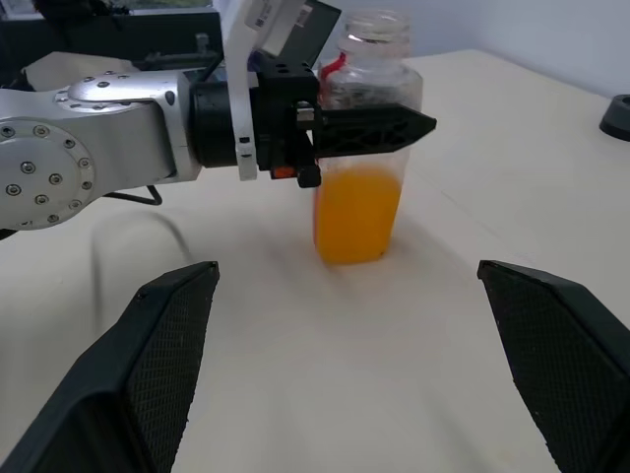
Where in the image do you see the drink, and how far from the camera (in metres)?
[355, 213], 0.264 metres

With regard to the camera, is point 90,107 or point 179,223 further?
point 179,223

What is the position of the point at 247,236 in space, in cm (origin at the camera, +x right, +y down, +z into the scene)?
(-4.9, -0.1, 31.2)

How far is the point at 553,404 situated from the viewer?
72 millimetres

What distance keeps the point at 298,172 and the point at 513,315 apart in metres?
0.152

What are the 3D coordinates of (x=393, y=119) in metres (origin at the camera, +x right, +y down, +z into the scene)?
(0.046, -0.065, 0.212)

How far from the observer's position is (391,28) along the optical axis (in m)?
0.199

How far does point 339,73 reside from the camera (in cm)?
20.7

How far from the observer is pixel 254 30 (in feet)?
0.579

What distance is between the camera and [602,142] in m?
0.446

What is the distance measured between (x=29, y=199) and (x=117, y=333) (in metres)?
0.157

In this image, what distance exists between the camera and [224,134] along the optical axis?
0.684 ft

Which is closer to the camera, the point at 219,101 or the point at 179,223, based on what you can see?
the point at 219,101

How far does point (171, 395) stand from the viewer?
0.234ft

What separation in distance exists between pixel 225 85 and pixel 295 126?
0.147 ft

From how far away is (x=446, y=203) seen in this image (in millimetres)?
349

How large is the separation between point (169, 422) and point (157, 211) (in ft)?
0.953
